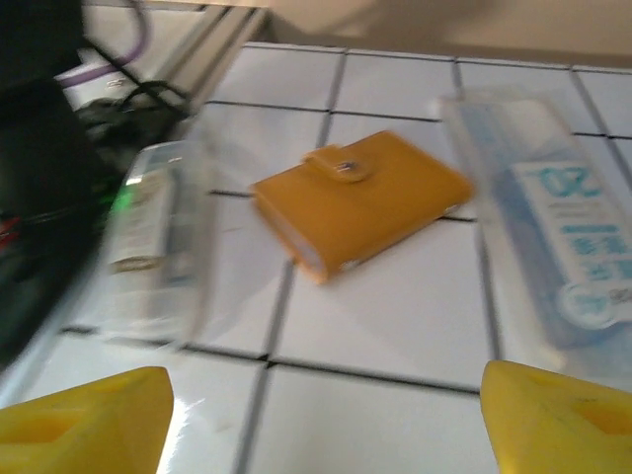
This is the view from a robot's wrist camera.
Compute the norm of the vector from the orange snap wallet at <360, 197> to the spot at pixel <467, 335>.
about 0.087 meters
Compute the norm of the vector from the spot at pixel <406, 304> to the spot at pixel <328, 326>.
about 0.040 meters
Compute the norm of the vector from the spot at pixel <614, 325> to the spot at pixel <160, 303>.
about 0.210 meters
Compute the norm of the vector from the spot at pixel <266, 245> to the spot at pixel <82, 21>.
about 0.130 meters
Estimate depth: the orange snap wallet at <360, 197>.
about 0.211 meters
How far is the spot at pixel <406, 304> from me, looking through this camera?
about 0.189 meters
Is the spot at pixel <467, 335> in excess of 0.081 meters from the lens? Yes or no?
yes
